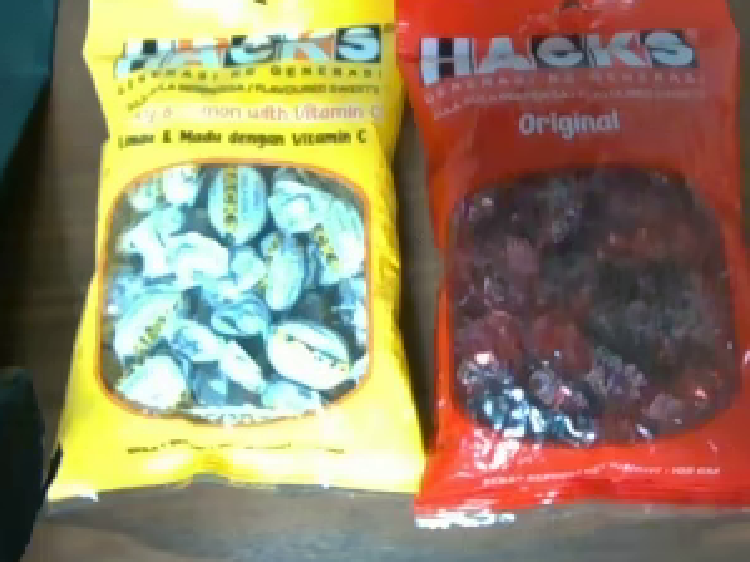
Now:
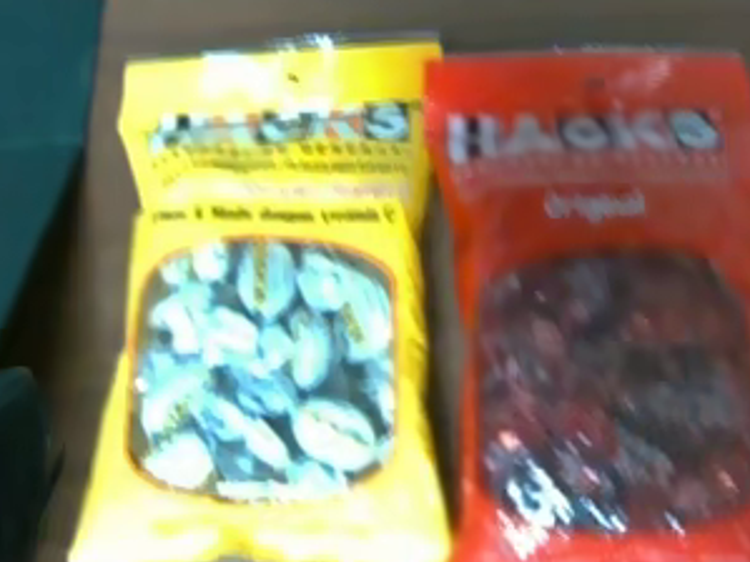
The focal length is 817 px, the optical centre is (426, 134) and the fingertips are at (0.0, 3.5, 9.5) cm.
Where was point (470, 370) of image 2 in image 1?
[443, 289]
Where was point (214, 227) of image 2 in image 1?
[183, 150]
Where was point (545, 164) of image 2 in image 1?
[519, 83]
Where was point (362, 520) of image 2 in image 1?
[337, 438]
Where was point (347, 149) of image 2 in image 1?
[317, 71]
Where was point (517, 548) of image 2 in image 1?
[490, 459]
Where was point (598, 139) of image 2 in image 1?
[572, 58]
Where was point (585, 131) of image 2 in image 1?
[559, 51]
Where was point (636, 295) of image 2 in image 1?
[610, 212]
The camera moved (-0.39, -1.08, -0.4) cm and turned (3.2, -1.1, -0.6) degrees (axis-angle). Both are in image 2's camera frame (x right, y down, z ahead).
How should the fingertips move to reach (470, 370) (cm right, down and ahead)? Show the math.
Match in image 1: (443, 289)
Lens distortion: small
Corrected for the turn = (443, 289) rotated by (-3.2, 1.1, 0.6) degrees = (457, 337)
Shift in y = 337 - 370 = -33 px
Pixels from centre = 337 - 134 = 203 px
Depth = (focal length * move down - pixels from centre * move ahead) / shift = (817 * (-1.08) - 203 * (-0.4)) / (-33) = (-882.36 - (-81.2)) / (-33) = -801.16 / (-33) = 24.3 cm
Right of the camera = (x - centre x) * depth / focal length = (470 - 426) * 24.3 / 817 = 1.3 cm
Down from the camera = (y - centre y) * depth / focal length = (370 - 134) * 24.3 / 817 = 7.0 cm
Offset = (right, down, depth) - fingertips = (1.3, 7.0, 24.3) - (0.0, 3.5, 9.5) = (1.3, 3.5, 14.8) cm
Would closing now pinch that exact spot? no
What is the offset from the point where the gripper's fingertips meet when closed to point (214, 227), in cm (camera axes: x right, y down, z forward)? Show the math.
Match in image 1: (183, 150)
Lens distortion: small
Corrected for the turn = (183, 150) rotated by (-3.2, 1.1, 0.6) degrees = (199, 193)
Shift in y = 193 - 227 = -34 px
Pixels from centre = 193 - 134 = 59 px
Depth = (focal length * move down - pixels from centre * move ahead) / shift = (817 * (-1.08) - 59 * (-0.4)) / (-34) = (-882.36 - (-23.6)) / (-34) = -858.76 / (-34) = 25.3 cm
Right of the camera = (x - centre x) * depth / focal length = (214 - 426) * 25.3 / 817 = -6.6 cm
Down from the camera = (y - centre y) * depth / focal length = (227 - 134) * 25.3 / 817 = 2.9 cm
Offset = (right, down, depth) - fingertips = (-6.6, 2.9, 25.3) - (0.0, 3.5, 9.5) = (-6.6, -0.6, 15.8) cm
Would closing now pinch that exact spot? no
